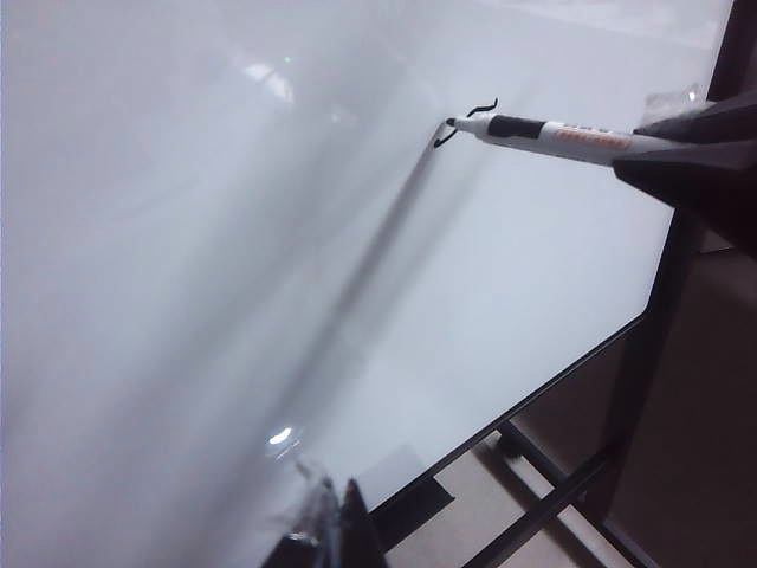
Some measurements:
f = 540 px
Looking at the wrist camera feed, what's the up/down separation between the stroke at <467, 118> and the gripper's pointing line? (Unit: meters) up by 0.020 meters
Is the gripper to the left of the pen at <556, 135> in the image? yes
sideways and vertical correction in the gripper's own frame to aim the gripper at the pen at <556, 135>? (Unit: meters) right by 0.083 meters, then up by 0.021 meters
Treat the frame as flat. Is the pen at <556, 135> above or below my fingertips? above
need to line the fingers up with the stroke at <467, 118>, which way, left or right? right
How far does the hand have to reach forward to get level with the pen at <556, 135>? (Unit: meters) 0.181 meters
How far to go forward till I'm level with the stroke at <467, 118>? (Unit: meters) 0.222 meters
